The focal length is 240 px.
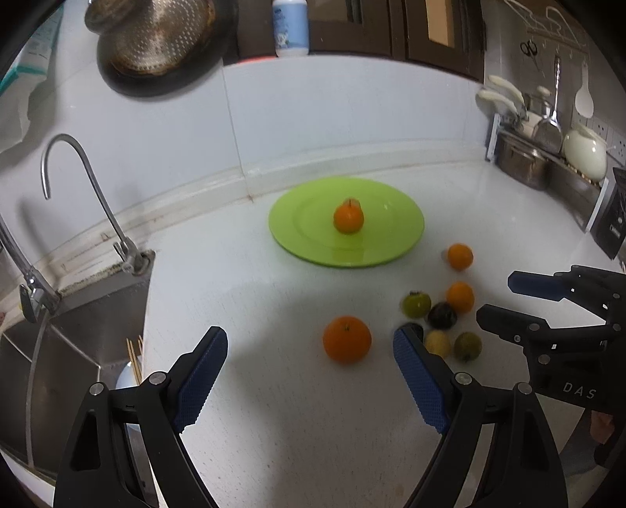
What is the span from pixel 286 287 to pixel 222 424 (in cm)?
16.0

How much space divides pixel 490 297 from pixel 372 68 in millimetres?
433

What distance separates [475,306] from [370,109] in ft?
1.306

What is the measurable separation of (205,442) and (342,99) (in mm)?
523

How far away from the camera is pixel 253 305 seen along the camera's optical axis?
0.251m

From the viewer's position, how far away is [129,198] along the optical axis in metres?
0.335

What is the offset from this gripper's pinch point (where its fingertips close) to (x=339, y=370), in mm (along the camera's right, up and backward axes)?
(25, -56, -63)

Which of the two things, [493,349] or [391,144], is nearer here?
[493,349]

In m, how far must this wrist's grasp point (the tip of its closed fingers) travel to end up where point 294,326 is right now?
0.103

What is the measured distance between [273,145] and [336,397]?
39.3cm

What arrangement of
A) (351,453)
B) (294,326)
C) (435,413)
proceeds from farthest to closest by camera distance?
(294,326) → (351,453) → (435,413)

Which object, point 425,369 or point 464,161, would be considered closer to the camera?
point 425,369

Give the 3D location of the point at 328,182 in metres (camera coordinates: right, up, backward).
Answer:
(0.032, 0.145, -0.402)

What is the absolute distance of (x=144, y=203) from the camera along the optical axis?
1.159ft

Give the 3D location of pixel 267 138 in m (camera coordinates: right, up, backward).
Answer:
(-0.074, 0.222, -0.373)

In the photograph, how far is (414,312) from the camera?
21.0 cm

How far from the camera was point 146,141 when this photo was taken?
0.288m

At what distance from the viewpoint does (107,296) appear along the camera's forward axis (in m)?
0.295

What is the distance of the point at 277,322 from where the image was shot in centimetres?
23.4

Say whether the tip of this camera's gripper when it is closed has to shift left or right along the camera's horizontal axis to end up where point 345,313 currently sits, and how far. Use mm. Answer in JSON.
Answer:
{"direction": "right", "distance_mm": 36}

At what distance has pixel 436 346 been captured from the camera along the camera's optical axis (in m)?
0.175

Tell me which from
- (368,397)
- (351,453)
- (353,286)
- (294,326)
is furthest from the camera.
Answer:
(353,286)

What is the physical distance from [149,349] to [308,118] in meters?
0.427

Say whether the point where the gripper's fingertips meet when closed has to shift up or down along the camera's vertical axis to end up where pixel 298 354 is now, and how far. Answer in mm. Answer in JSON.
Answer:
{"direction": "down", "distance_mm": 46}

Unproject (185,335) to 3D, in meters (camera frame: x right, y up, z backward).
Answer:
(-0.134, -0.075, -0.227)

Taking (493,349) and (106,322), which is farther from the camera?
(106,322)

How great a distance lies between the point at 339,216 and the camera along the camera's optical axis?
30.4 centimetres
